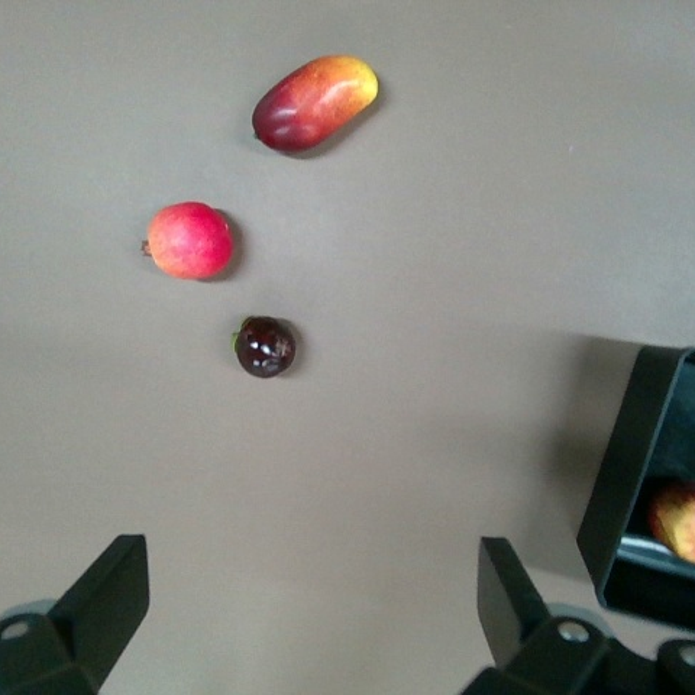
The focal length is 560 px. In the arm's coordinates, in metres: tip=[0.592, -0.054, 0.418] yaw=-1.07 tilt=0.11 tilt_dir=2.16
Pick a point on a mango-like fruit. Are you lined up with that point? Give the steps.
Mango-like fruit: at (316, 100)
Spot straight below the gripper: (383, 373)
Offset right in the image ≈ -0.052 m
Offset up in the image ≈ 0.254 m
Image right, in the arm's axes = (cos(yaw), sin(yaw)) = (cos(-1.07), sin(-1.07)) = (0.480, -0.877)
Image up, in the arm's axes = (-sin(yaw), cos(yaw)) = (0.877, 0.480)
Move = offset right × image right + offset up × image up = -0.052 × (0.480, -0.877) + 0.254 × (0.877, 0.480) = (0.198, 0.168) m
Goal = tip + move = (0.592, -0.054) + (0.198, 0.168) = (0.790, 0.114) m
Distance to move = √(0.198² + 0.168²) = 0.260 m
Lined up (within 0.02 m)? 0.260 ≥ 0.02, so no
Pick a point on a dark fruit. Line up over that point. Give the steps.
Dark fruit: at (264, 340)
Spot straight below the gripper: (383, 373)
Offset right in the image ≈ -0.111 m
Offset up in the image ≈ 0.039 m
Image right, in the arm's axes = (cos(yaw), sin(yaw)) = (cos(-1.07), sin(-1.07)) = (0.480, -0.877)
Image up, in the arm's axes = (-sin(yaw), cos(yaw)) = (0.877, 0.480)
Move = offset right × image right + offset up × image up = -0.111 × (0.480, -0.877) + 0.039 × (0.877, 0.480) = (-0.019, 0.116) m
Goal = tip + move = (0.592, -0.054) + (-0.019, 0.116) = (0.573, 0.062) m
Distance to move = √((-0.019)² + 0.116²) = 0.118 m
Lined up before moving (within 0.02 m)? 0.118 ≥ 0.02, so no
